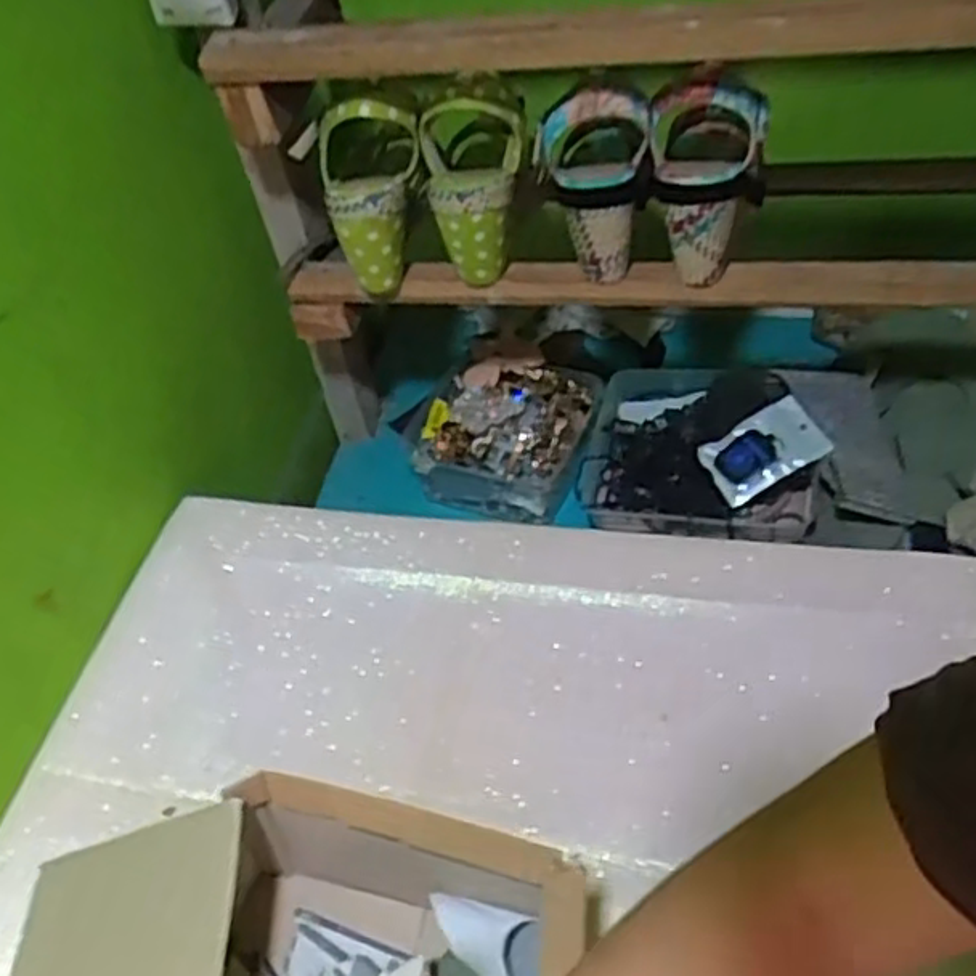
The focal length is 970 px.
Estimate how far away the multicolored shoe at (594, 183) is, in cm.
72.5
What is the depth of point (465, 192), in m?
0.71
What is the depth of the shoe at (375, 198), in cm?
74.2
